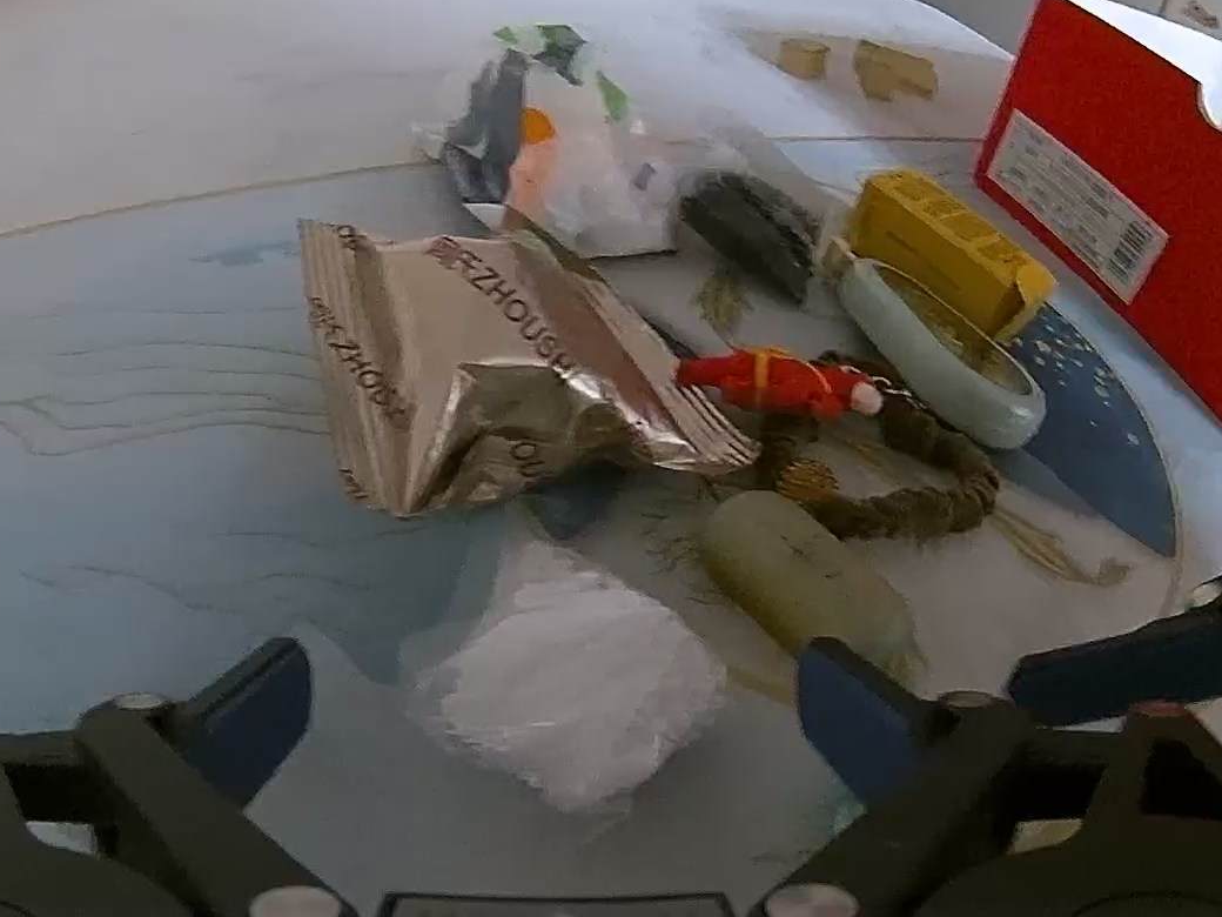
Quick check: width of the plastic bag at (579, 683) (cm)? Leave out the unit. 4.4
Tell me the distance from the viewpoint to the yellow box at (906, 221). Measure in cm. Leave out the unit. 29.4
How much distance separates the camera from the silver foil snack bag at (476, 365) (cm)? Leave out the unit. 18.5
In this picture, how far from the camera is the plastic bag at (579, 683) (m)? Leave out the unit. 0.158
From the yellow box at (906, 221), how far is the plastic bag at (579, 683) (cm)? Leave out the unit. 22.2
